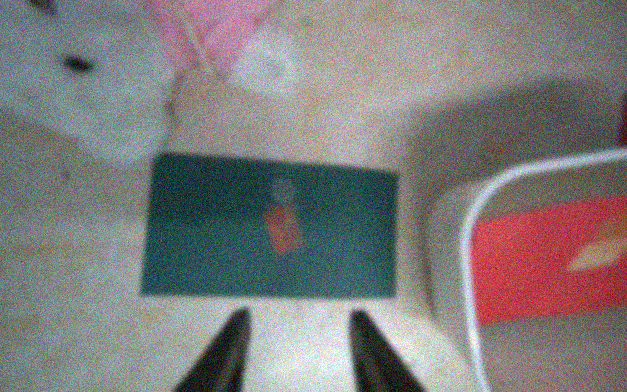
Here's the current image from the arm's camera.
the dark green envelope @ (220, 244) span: 221mm
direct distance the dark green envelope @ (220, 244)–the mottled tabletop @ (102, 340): 111mm
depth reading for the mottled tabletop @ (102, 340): 172mm
